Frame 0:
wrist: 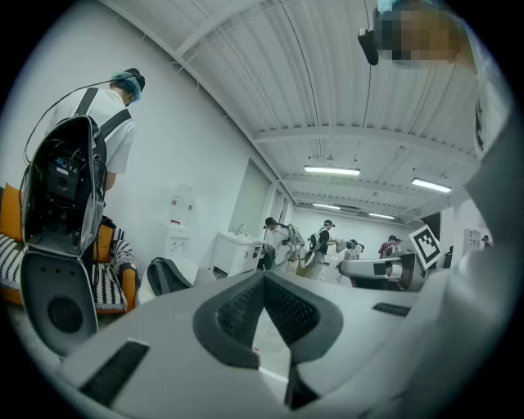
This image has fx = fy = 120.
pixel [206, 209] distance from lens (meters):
1.83
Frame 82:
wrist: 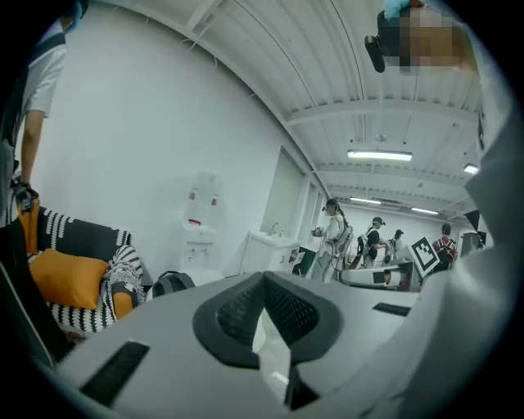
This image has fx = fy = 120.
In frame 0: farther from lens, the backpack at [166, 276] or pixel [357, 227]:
pixel [357, 227]
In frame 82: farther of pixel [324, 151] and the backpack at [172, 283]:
pixel [324, 151]
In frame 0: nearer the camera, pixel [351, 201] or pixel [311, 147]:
pixel [311, 147]
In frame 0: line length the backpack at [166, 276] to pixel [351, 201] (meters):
5.63
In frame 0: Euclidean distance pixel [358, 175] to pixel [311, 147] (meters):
1.60
